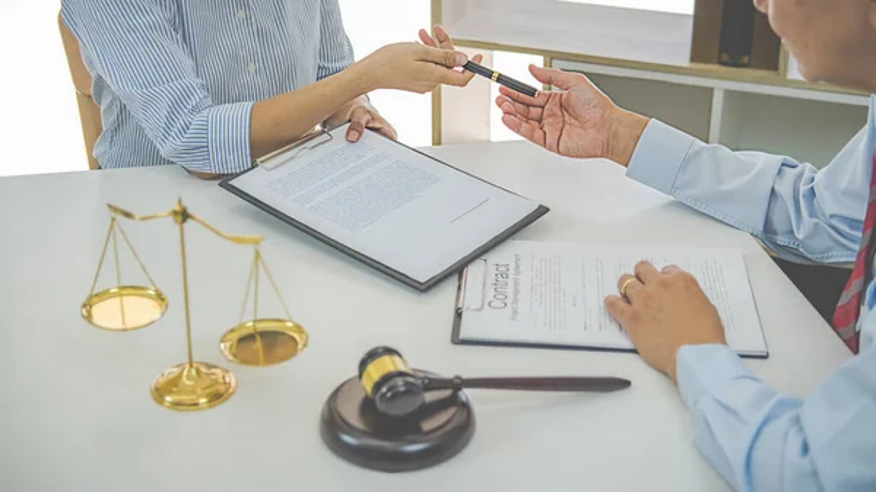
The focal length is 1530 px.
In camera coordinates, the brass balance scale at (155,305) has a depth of 1.25 m.
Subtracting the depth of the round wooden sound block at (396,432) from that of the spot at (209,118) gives 0.44 m.
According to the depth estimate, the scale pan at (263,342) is 1.24 m from the camera.
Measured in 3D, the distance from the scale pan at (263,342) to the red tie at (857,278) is 0.54 m.
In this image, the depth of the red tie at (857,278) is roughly 1.38 m.
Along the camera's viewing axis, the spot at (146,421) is 1.20 m out.
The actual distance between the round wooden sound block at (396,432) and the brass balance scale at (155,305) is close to 0.24 m.
